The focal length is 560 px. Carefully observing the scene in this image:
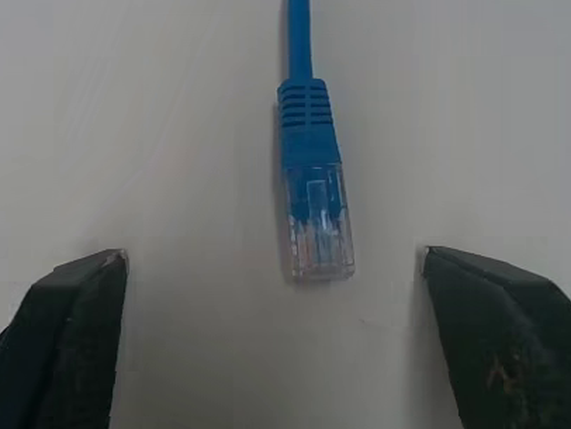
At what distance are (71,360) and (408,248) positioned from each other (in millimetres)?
65

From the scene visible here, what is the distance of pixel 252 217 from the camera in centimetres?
10.7

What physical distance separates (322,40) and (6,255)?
0.254ft

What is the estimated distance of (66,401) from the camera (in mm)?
67

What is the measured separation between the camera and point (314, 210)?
0.097 meters

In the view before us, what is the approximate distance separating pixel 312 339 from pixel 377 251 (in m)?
0.021

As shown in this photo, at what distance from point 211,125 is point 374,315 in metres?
0.049

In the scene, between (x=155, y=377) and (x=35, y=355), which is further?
(x=155, y=377)

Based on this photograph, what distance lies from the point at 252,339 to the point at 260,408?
0.039 feet

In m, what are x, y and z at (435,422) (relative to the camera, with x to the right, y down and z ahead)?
(0.026, 0.036, 0.098)

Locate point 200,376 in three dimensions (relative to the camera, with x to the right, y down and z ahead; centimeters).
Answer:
(-1.5, 2.9, 9.7)

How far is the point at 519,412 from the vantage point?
7.3 centimetres

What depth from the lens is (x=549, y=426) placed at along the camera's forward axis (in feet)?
0.223

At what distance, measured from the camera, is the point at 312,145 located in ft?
0.329

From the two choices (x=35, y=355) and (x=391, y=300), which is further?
(x=391, y=300)

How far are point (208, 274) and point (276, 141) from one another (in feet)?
0.099

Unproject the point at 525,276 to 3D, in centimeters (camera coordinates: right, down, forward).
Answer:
(3.4, 0.9, 8.4)

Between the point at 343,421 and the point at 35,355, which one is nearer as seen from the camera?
the point at 35,355

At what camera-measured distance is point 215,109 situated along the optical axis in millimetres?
113

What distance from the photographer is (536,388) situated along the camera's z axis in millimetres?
70

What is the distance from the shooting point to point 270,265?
10.4 cm
